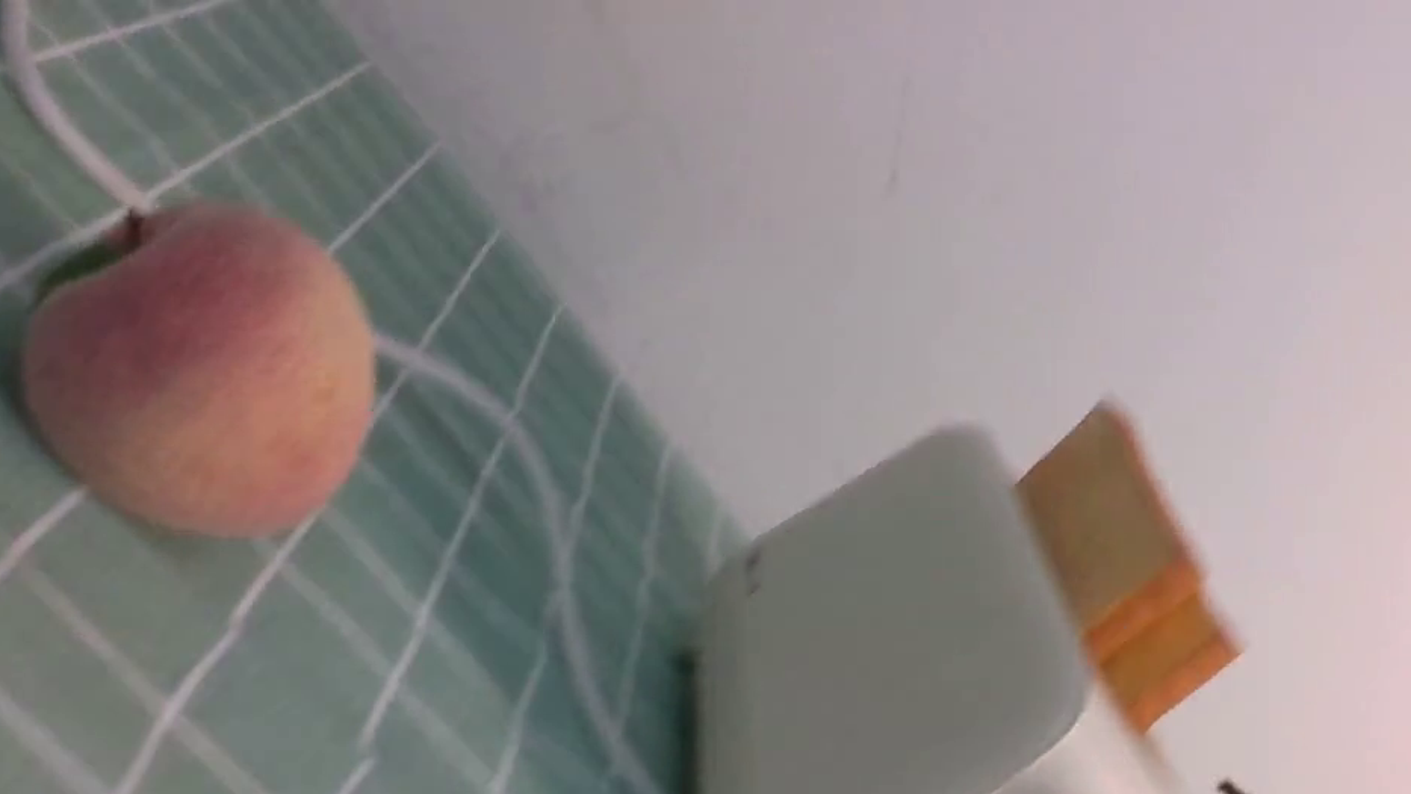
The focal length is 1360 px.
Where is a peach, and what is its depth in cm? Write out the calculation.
Position in the image: (201, 371)
Edges: (90, 486), (338, 264)
Span in pixels = √((338 - 90)² + (486 - 264)²) = 333 px
Actual span ≈ 7.6 cm
Distance from the camera = focal length · actual span / span in pixels = 1360 · 7.6 / 333 = 31.0 cm
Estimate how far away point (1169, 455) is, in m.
0.801
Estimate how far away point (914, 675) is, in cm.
49.6
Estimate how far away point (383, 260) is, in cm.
56.2
